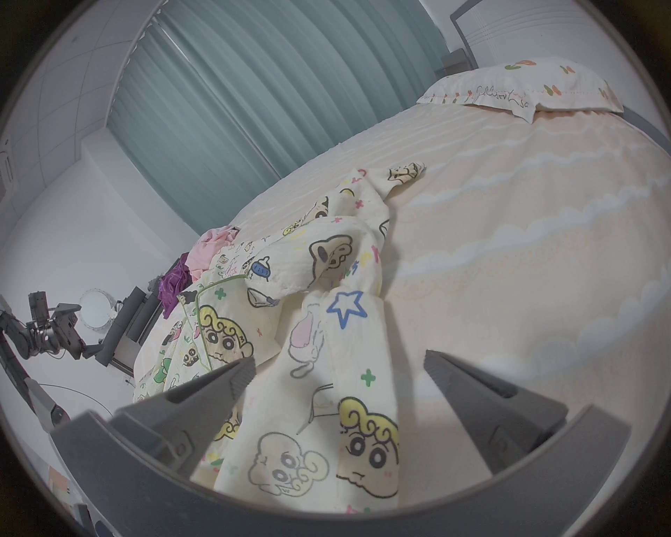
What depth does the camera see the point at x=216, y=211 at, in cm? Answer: About 187.3 centimetres.
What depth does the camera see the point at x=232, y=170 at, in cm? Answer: About 146.3 centimetres.
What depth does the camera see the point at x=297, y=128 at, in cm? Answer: About 116.5 centimetres.
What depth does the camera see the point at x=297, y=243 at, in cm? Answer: About 12.7 centimetres.
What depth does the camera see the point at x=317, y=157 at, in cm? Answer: About 99.6 centimetres.
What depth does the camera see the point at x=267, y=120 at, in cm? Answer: About 112.1 centimetres.
